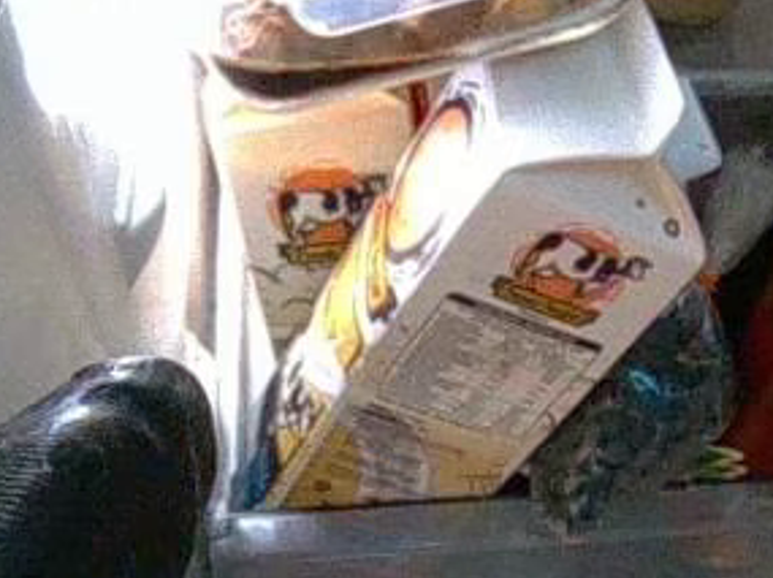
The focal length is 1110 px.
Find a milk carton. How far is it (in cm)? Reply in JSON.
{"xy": [527, 240], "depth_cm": 29.6}
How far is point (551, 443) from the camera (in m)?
0.365
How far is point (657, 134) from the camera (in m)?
0.281
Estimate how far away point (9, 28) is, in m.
0.209
